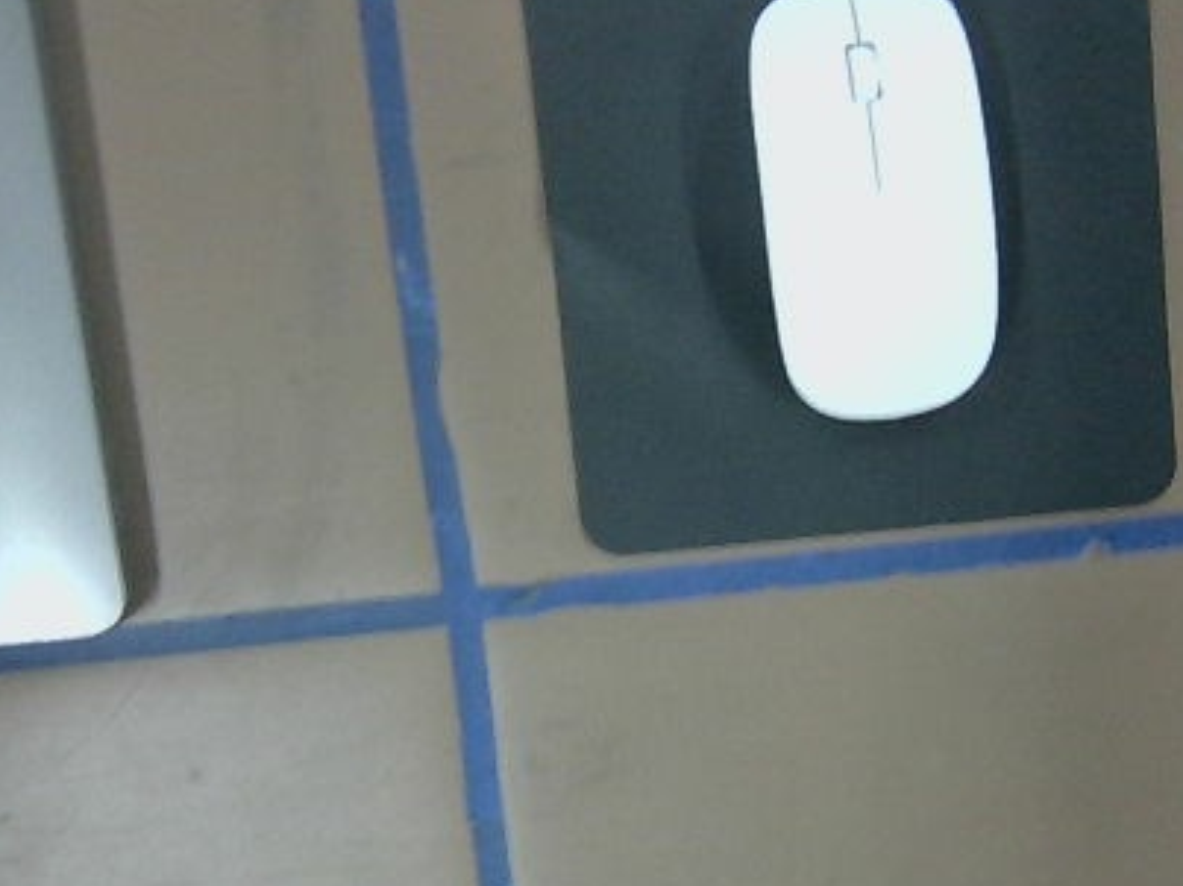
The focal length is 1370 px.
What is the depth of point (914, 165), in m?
0.340
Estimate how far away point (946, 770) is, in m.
0.387
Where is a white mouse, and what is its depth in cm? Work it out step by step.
Position in the image: (864, 80)
Opposite edges: (765, 208), (990, 184)
Apparent span = sqrt((990 - 765)^2 + (208 - 184)^2) = 226 px
Actual span ≈ 5.7 cm
Distance = focal length * actual span / apparent span = 1370 * 5.7 / 226 = 34.6 cm
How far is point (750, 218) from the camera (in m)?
0.366
